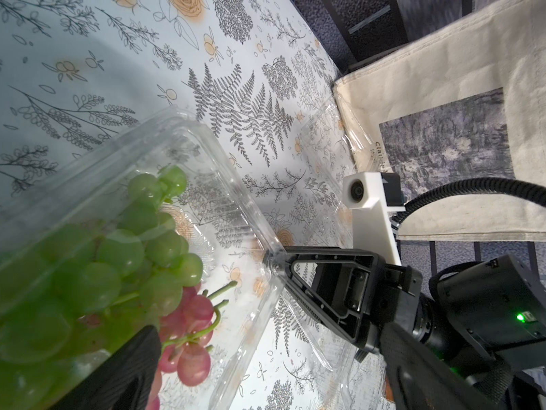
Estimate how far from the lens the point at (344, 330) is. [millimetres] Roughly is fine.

175 mm

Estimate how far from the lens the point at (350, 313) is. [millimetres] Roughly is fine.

176 mm

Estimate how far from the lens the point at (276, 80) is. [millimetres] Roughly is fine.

293 mm

